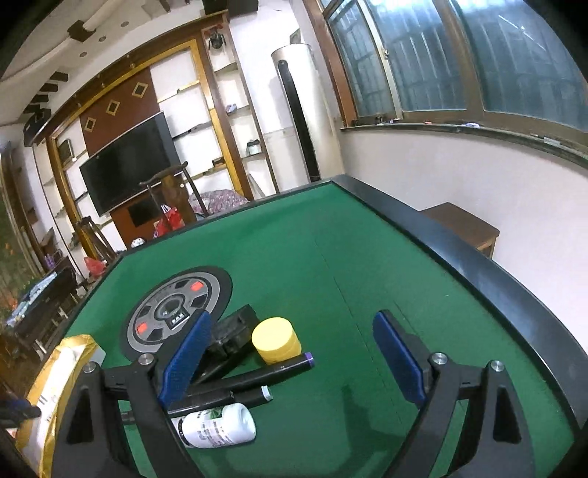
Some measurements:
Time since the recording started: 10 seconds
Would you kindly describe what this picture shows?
A black two-fingered gripper reaches over a green tabletop holding a dark round disc, a yellow cylinder, a white bottle and some black items, in a room with a wall-mounted screen, shelves and windows.
Looking at this photo, is the surface at (329, 211) farther from the camera than the surface at (129, 232)?
Nope
i need the depth for the yellow round jar at (276, 340)
The camera is 18.0 centimetres from the yellow round jar at (276, 340).
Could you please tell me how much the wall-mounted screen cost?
I'm afraid the photo can't tell me what the screen cost.
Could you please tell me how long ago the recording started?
10 seconds ago.
How far is the white bottle at (217, 430) from where the picture was taken?
Depth: 11.5 centimetres.
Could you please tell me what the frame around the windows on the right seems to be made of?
It looks like wood.
